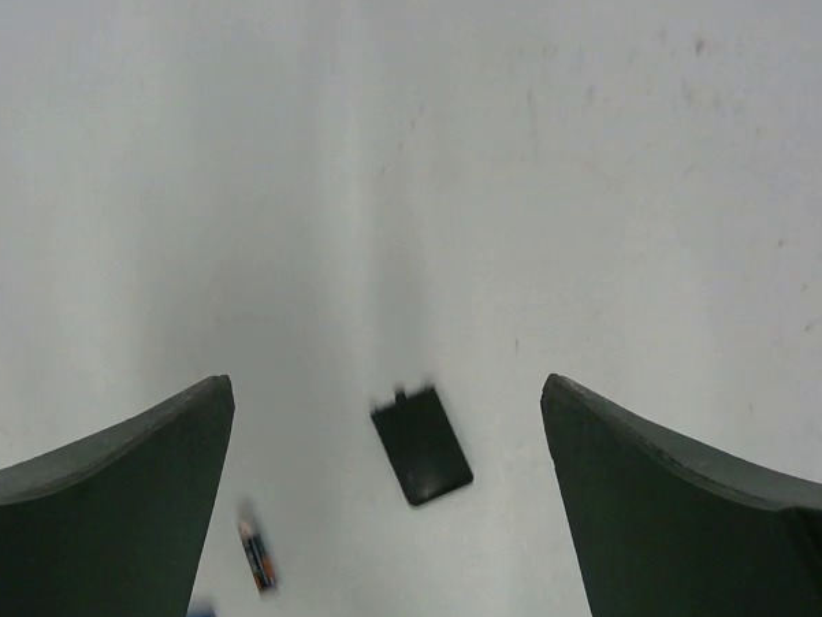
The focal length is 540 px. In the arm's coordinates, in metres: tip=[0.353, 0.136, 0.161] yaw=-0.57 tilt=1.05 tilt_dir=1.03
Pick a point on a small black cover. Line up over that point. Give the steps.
Small black cover: at (413, 427)
Going straight down, the gripper lands at: (403, 403)
Error right in the image ≈ 0.005 m
Error up in the image ≈ -0.013 m
Image right, in the arm's axes = (cos(yaw), sin(yaw)) = (cos(-0.57), sin(-0.57)) = (0.842, -0.540)
Image up, in the arm's axes = (-sin(yaw), cos(yaw)) = (0.540, 0.842)
Move = error right · image right + error up · image up = 0.005 · (0.842, -0.540) + (-0.013) · (0.540, 0.842) = (-0.003, -0.014) m
Target = tip + move = (0.353, 0.136) + (-0.003, -0.014) = (0.350, 0.122) m
Length of the move = √((-0.003)² + (-0.014)²) = 0.014 m
Lined up to begin with (within 0.02 m)? 0.014 < 0.02, so yes
